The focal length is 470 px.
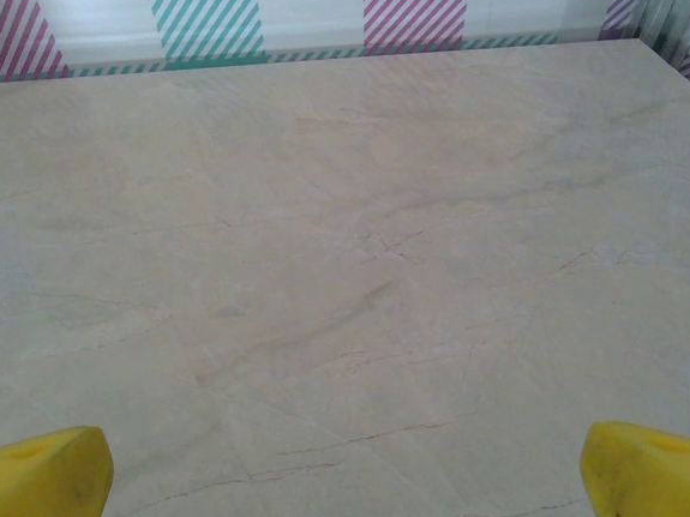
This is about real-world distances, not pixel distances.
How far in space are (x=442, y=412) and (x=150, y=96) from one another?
1.027 feet

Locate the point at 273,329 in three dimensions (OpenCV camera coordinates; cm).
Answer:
(-3.1, 3.1, 20.4)

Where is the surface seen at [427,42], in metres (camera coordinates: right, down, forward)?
(0.074, -0.193, 0.427)

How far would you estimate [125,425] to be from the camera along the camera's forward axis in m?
0.175

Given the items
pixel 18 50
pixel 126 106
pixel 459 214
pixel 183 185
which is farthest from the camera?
pixel 18 50

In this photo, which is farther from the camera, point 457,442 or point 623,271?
point 623,271

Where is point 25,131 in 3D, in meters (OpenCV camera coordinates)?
(-0.223, -0.089, 0.326)

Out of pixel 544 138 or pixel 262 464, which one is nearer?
pixel 262 464

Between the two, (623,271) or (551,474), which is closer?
(551,474)

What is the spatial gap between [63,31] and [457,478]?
44.9 centimetres

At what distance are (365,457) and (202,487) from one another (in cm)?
5.8

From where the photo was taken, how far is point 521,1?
41.1 centimetres

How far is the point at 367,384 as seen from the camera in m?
0.185

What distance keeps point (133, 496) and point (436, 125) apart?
267 millimetres

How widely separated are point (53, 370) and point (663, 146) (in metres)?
0.351

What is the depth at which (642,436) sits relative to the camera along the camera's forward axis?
8.1 centimetres

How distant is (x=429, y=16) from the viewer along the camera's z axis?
0.412 meters

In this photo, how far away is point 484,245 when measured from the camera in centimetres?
23.6

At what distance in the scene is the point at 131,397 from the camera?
7.22 inches

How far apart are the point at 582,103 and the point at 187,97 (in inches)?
11.11

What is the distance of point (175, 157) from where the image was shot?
11.73 inches

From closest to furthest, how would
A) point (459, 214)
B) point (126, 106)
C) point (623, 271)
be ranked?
point (623, 271) → point (459, 214) → point (126, 106)

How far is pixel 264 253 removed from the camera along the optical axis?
236mm
